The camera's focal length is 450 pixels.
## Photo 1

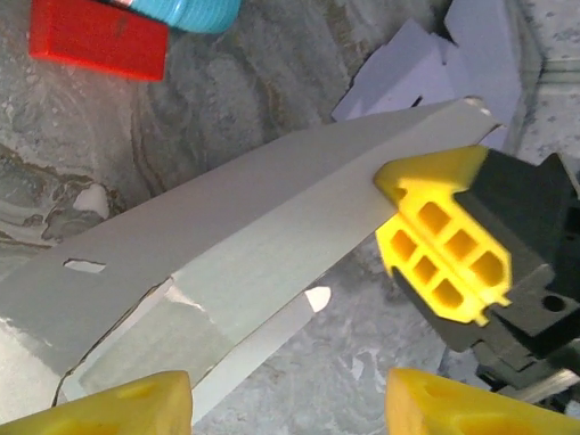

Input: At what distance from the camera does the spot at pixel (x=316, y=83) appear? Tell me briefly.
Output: Somewhere near 36.8 centimetres.
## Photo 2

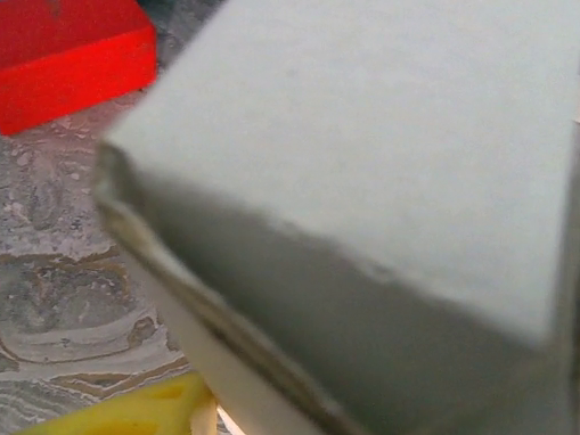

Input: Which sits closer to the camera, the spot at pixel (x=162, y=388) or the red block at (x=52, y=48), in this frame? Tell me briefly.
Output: The spot at pixel (x=162, y=388), by the look of it.
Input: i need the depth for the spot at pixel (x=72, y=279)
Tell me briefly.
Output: It's 14.1 centimetres away.
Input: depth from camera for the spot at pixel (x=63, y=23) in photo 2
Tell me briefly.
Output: Its depth is about 14.6 centimetres.
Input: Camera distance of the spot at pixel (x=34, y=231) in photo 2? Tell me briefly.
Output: Its depth is about 14.4 centimetres.
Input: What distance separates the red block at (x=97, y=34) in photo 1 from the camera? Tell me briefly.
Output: It's roughly 21.4 centimetres from the lens.
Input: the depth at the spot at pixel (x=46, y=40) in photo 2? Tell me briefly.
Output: Approximately 14.1 centimetres.
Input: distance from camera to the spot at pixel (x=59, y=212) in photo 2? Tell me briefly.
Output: The camera is 14.9 centimetres from the spot at pixel (x=59, y=212) in photo 2.
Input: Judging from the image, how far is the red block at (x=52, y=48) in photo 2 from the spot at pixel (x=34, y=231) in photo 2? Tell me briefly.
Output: Somewhere around 5.9 centimetres.
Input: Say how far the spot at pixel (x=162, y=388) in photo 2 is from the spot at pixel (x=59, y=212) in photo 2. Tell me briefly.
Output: About 9.4 centimetres apart.
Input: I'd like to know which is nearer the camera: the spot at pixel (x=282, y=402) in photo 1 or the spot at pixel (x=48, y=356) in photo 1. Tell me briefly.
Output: It's the spot at pixel (x=48, y=356) in photo 1.
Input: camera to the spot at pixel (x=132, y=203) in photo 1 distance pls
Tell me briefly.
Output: I'd say 27.7 centimetres.
